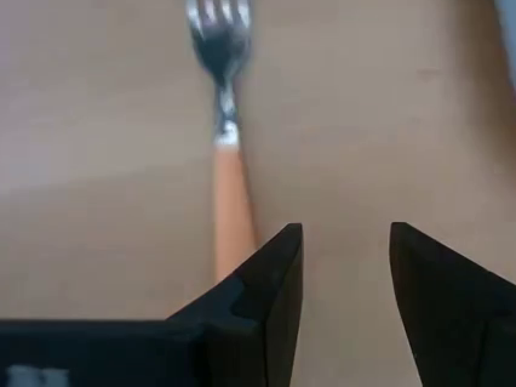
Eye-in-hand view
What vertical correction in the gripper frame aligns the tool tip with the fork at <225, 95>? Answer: up 1.2 in
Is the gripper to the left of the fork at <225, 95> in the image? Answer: no
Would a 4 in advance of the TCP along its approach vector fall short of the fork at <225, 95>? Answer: no
